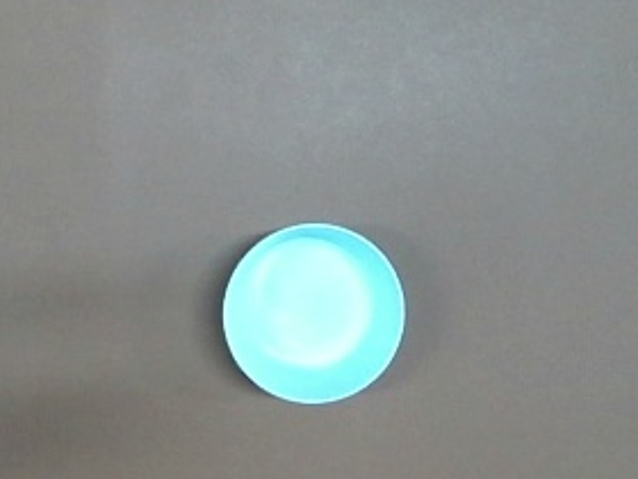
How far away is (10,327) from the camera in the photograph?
0.597m

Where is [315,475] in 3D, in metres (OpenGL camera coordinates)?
(-0.003, -0.169, -0.634)

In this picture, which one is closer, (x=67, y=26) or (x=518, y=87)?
(x=67, y=26)

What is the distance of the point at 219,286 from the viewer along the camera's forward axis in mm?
614

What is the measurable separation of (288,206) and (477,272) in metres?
0.141

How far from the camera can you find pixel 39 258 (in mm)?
595

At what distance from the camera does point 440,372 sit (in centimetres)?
63.9

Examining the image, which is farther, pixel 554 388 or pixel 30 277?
pixel 554 388

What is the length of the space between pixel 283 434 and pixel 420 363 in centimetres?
10.9

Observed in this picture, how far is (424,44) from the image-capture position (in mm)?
617

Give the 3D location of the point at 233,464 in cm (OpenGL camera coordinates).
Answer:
(-6.2, -16.1, -62.6)

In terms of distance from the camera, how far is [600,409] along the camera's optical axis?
65.6cm

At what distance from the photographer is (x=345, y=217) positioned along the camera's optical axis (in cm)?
62.1

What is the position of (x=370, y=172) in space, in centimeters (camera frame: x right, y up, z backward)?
(3.4, 4.6, -62.0)

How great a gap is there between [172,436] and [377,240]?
200mm

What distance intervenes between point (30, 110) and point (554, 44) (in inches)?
14.21

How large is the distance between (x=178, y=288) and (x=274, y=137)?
123 millimetres

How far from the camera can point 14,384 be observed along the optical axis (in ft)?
1.970

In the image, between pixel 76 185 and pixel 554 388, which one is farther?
pixel 554 388

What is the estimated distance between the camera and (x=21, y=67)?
0.582 meters

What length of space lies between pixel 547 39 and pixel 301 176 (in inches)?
7.53
